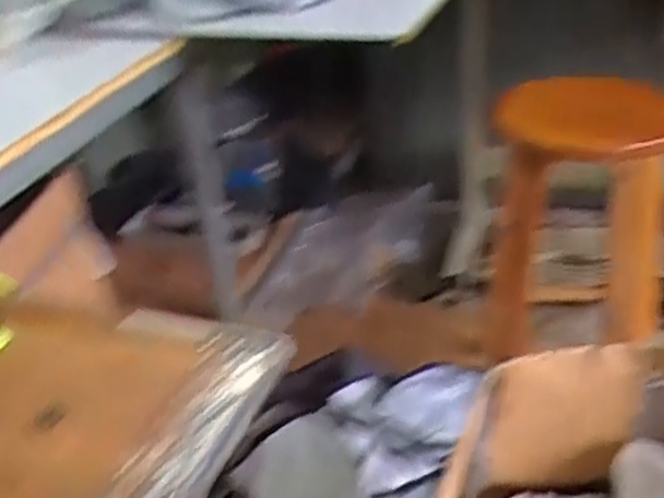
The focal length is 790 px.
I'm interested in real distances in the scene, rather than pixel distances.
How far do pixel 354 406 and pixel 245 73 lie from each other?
4.876 feet

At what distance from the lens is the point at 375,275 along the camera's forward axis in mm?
1992

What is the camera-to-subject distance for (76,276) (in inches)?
65.95

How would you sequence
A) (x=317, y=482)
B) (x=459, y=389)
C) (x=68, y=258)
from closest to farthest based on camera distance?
(x=317, y=482)
(x=459, y=389)
(x=68, y=258)

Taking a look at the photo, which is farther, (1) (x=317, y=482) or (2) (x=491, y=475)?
(1) (x=317, y=482)

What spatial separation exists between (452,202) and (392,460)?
1102mm

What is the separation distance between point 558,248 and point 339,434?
854 millimetres

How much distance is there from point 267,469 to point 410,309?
0.63m

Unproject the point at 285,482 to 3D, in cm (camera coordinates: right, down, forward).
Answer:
(-6.8, 34.2, 115.7)

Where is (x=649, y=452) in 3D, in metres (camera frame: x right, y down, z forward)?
(0.309, 0.198, 0.768)

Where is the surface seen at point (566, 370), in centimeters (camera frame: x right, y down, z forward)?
(23.1, 12.0, 77.7)

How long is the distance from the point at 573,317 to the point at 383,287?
0.53 meters

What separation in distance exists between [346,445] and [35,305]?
28.49 inches

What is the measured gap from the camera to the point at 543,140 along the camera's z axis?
1.26 m

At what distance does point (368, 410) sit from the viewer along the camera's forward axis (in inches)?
48.41

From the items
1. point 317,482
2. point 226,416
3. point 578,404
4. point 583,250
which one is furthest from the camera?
point 583,250

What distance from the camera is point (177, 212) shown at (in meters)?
1.76

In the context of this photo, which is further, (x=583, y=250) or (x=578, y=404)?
(x=583, y=250)

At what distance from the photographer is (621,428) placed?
80.7 cm

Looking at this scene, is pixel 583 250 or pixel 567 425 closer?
pixel 567 425

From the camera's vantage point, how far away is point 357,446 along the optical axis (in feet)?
3.84

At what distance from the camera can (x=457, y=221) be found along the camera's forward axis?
7.276 ft

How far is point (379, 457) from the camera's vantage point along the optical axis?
3.839ft
